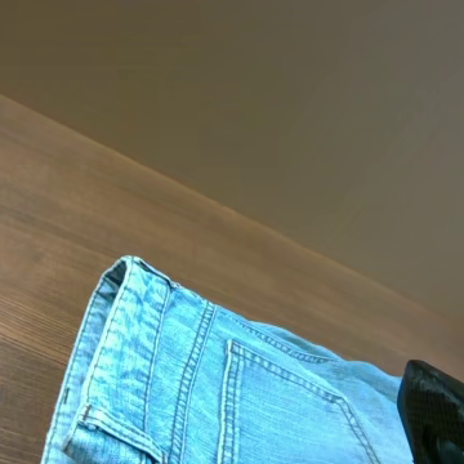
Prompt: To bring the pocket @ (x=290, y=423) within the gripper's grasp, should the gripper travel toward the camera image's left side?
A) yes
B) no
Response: B)

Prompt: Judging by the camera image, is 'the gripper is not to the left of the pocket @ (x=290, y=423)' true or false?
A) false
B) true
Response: A)

